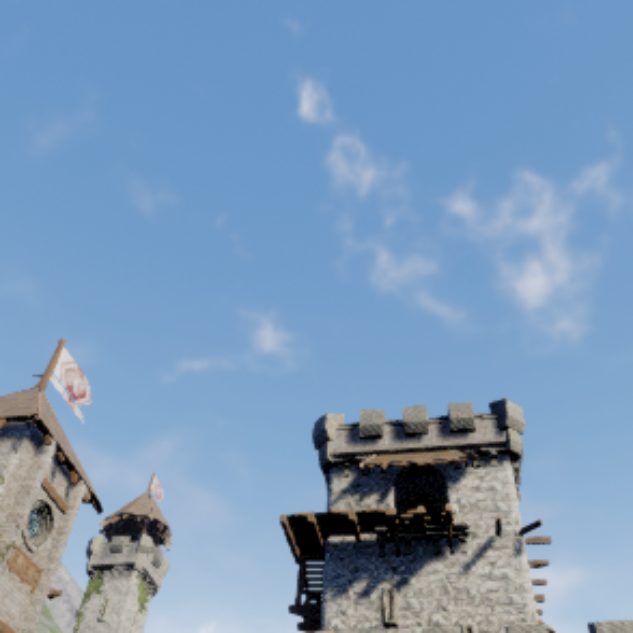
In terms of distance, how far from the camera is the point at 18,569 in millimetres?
29470

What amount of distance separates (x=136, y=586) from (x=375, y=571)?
45347mm

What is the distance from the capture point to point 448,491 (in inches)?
1372

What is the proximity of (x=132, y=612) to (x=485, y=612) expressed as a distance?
160 feet

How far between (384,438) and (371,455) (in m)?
1.29

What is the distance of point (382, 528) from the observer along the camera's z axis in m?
33.6

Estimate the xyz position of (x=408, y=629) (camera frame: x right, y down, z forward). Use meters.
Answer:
(4.23, 14.51, 29.99)

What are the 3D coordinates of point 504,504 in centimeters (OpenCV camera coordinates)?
(970, 994, 3387)

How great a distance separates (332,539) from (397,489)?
191 inches

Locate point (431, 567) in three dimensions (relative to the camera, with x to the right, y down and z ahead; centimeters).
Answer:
(565, 1242, 3206)

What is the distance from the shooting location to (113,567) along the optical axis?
70326mm

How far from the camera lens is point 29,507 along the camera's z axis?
29998mm

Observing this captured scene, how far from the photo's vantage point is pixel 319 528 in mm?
33945

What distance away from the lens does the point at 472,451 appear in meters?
36.3

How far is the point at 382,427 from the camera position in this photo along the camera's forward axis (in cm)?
3802

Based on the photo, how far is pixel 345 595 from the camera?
3184 centimetres
